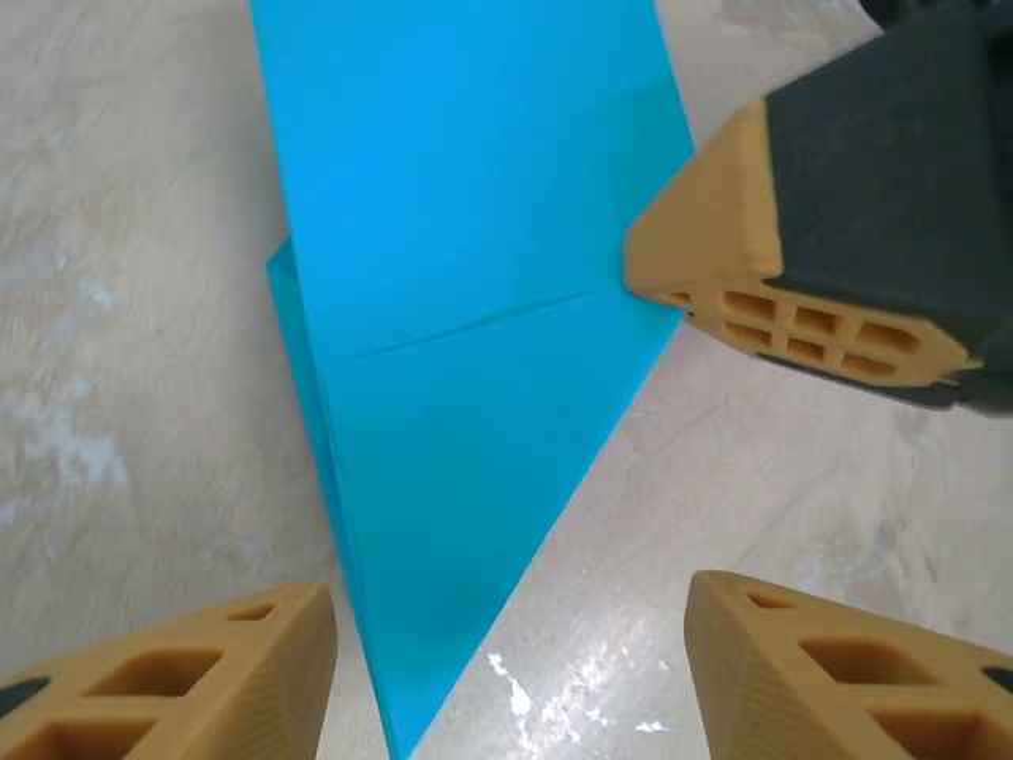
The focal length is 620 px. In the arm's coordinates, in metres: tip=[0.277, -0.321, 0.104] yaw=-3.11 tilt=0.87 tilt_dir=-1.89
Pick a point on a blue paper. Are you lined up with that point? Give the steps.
Blue paper: at (477, 149)
Spot straight below the gripper: (427, 600)
Error right in the picture ~ -0.001 m
Error up in the picture ~ 0.098 m
Picture right, in the arm's axes = (cos(yaw), sin(yaw)) = (cos(-3.11), sin(-3.11)) = (-1.000, -0.032)
Picture up, in the arm's axes = (-sin(yaw), cos(yaw)) = (0.032, -1.000)
Move = error right * picture right + error up * picture up = -0.001 * (-1.000, -0.032) + 0.098 * (0.032, -1.000) = (0.004, -0.098) m
New position = tip + move = (0.277, -0.321) + (0.004, -0.098) = (0.281, -0.419) m
Length of the move = sqrt(0.004**2 + (-0.098)**2) = 0.098 m
Lined up (within 0.02 m)? 0.098 >= 0.02, so no
